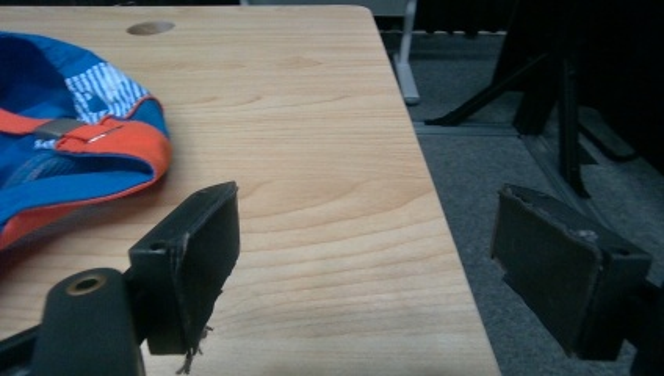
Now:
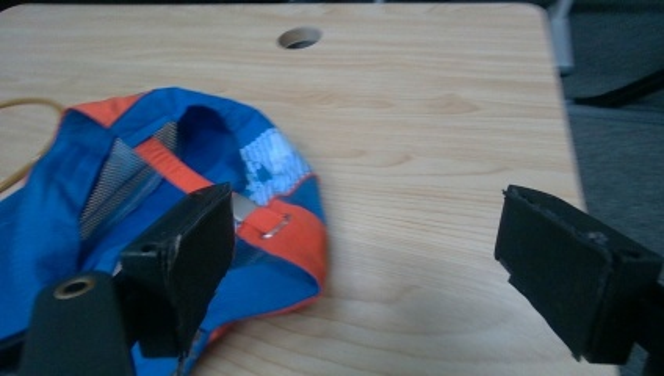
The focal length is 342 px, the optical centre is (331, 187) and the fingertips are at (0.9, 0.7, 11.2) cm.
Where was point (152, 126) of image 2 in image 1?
out of view
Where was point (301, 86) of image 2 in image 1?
[151, 59]
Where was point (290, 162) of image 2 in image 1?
[126, 87]
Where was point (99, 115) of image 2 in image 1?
out of view
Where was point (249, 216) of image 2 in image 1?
[72, 131]
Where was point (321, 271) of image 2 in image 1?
[162, 167]
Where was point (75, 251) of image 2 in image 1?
out of view
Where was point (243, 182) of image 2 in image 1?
[70, 115]
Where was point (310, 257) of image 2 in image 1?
[145, 152]
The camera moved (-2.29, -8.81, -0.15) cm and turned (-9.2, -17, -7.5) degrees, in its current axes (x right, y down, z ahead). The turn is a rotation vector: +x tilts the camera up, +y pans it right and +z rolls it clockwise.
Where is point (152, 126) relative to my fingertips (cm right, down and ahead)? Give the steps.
In image 1: out of view, so can't triangulate
Depth: about 22.9 cm
Right of the camera: about -12.1 cm
Down from the camera: about -4.2 cm
From the fingertips = (right, down, depth) - fingertips = (-12.1, -4.2, 22.9) - (0.9, 0.7, 11.2) = (-13.0, -4.9, 11.7) cm
Between the fingers? no
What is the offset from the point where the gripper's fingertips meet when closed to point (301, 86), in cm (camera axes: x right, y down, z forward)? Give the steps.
In image 1: (151, 59)
Lens distortion: small
Without the rotation = (151, 59) rotated by (9.2, 17, 7.5) degrees = (278, -8)
Parallax in y = -8 - 86 = -94 px
Pixels from centre = -8 - 187 = -195 px
Depth = (focal length * move down - pixels from centre * move ahead) / parallax = (342 * (-8.81) - (-195) * (-0.15)) / (-94) = (-3013.02 - 29.25) / (-94) = -3042.27 / (-94) = 32.4 cm
Right of the camera = (x - centre x) * depth / focal length = (301 - 331) * 32.4 / 342 = -2.8 cm
Down from the camera = (y - centre y) * depth / focal length = (86 - 187) * 32.4 / 342 = -9.6 cm
From the fingertips = (right, down, depth) - fingertips = (-2.8, -9.6, 32.4) - (0.9, 0.7, 11.2) = (-3.7, -10.3, 21.2) cm
Between the fingers? no
